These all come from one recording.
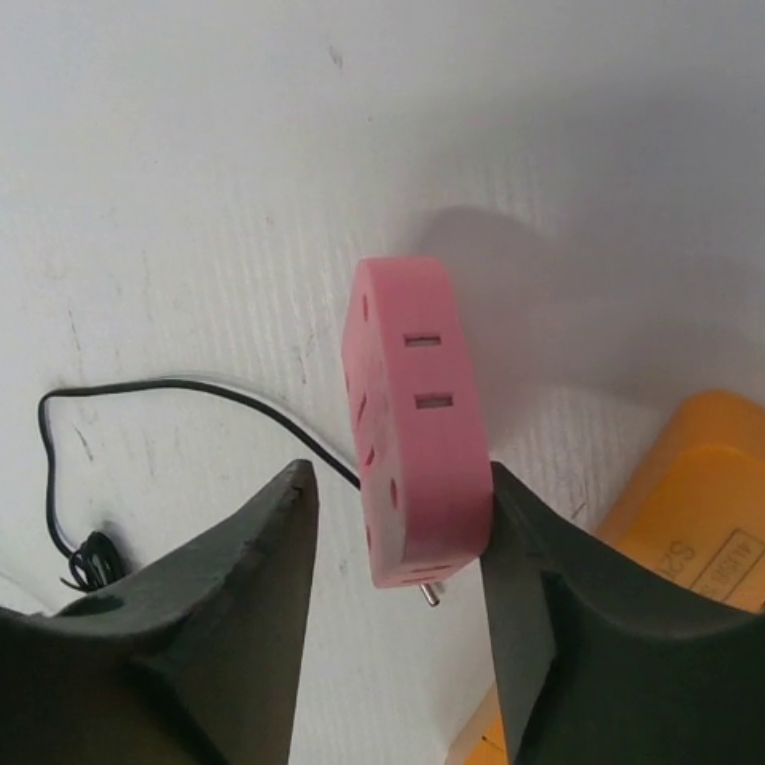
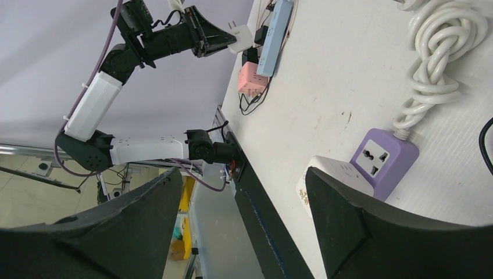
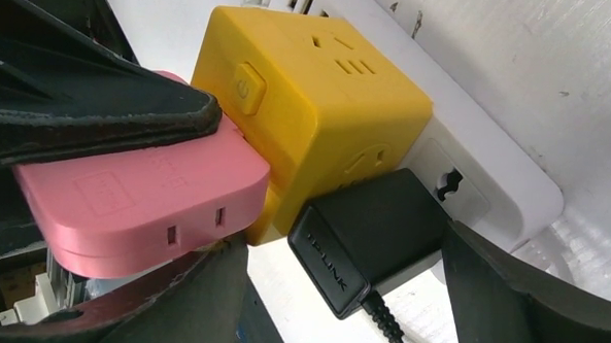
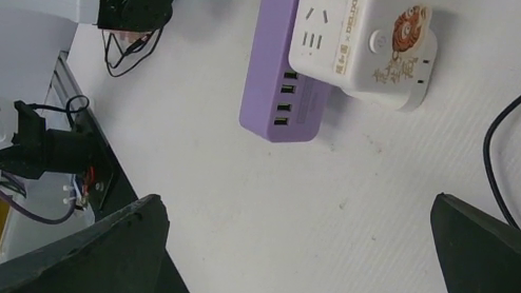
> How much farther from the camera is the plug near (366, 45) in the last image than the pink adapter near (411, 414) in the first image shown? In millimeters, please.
102
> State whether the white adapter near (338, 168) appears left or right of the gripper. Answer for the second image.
right
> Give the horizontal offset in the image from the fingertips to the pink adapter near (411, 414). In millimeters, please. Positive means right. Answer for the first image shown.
4
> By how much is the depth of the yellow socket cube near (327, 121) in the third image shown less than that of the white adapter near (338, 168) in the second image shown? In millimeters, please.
161
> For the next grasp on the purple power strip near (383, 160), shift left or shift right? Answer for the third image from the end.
right
